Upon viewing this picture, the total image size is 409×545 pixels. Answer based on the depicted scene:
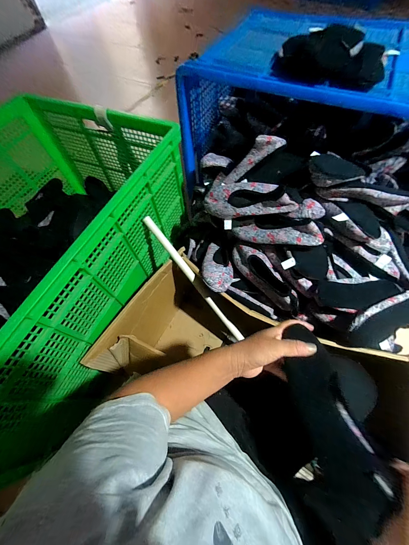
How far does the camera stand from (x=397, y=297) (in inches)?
22.52

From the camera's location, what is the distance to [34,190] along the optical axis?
96.6cm

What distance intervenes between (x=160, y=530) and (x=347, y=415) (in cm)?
30.3

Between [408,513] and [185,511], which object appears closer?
[185,511]

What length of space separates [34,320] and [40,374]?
0.17 meters

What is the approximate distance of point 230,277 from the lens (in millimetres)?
693

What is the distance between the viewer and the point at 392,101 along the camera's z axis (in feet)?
1.59

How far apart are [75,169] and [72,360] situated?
90.4cm

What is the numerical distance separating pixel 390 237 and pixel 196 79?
0.73 meters

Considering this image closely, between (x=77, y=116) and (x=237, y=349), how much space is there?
3.231 feet

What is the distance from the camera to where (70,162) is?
3.440 ft

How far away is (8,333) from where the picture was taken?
15.69 inches

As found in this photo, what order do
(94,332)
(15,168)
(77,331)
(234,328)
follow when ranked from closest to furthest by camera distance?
(77,331)
(94,332)
(234,328)
(15,168)

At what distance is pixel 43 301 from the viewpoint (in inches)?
17.45

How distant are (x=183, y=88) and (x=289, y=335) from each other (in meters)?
0.73

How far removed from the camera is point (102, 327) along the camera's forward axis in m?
0.66

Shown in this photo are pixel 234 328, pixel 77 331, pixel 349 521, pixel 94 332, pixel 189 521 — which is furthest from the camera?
pixel 234 328

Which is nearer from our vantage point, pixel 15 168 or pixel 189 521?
pixel 189 521

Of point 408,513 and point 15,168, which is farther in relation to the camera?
point 15,168

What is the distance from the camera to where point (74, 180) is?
3.626ft

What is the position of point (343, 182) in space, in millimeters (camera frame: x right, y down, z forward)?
(326, -212, 531)

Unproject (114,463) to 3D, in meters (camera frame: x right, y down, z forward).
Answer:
(-0.080, 0.170, 0.201)

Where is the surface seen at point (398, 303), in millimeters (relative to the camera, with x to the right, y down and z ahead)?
(487, 77, 565)
